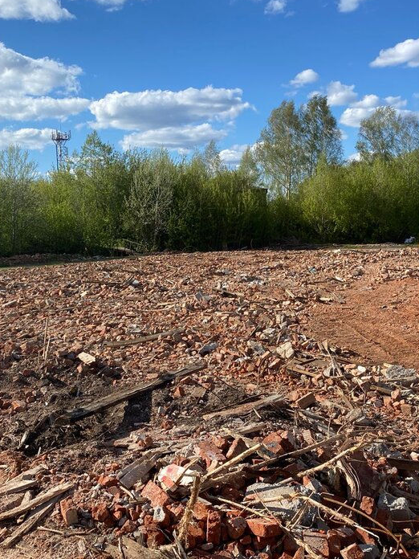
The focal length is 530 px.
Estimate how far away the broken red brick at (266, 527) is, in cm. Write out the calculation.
Edges: (248, 528), (281, 528)
Actual size ≈ 17.0 cm
Size in pixels = 281 - 248 = 33 px
Distance = focal length × actual size / size in pixels = 530 × 17.0 / 33 = 273.0 cm
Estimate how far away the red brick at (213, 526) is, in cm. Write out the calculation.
Edges: (214, 511), (214, 545)
Actual size ≈ 18.3 cm
Size in pixels = 545 - 511 = 34 px
Distance = focal length × actual size / size in pixels = 530 × 18.3 / 34 = 285.3 cm
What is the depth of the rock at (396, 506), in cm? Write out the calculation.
Edges: (377, 515), (414, 515)
Actual size ≈ 21.0 cm
Size in pixels = 414 - 377 = 37 px
Distance = focal length × actual size / size in pixels = 530 × 21.0 / 37 = 300.8 cm
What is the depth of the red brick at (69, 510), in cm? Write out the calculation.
Edges: (64, 498), (73, 525)
Actual size ≈ 16.9 cm
Size in pixels = √((73 - 64)² + (525 - 498)²) = 28 px
Distance = focal length × actual size / size in pixels = 530 × 16.9 / 28 = 319.9 cm
